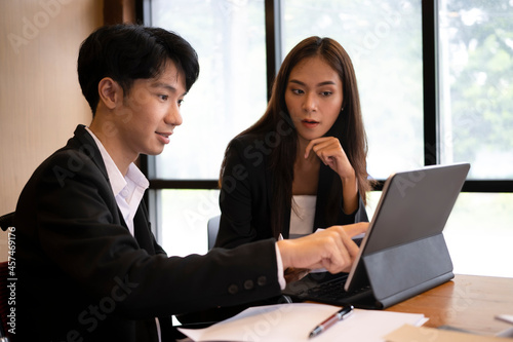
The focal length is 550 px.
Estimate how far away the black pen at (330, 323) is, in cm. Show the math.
Edge pixels: (308, 337), (353, 306)
Actual size across the view ≈ 9.7 cm
Apparent size = sqrt((353 - 308)^2 + (337 - 306)^2) = 55 px
Distance = focal length * actual size / apparent size = 550 * 9.7 / 55 = 97.0 cm
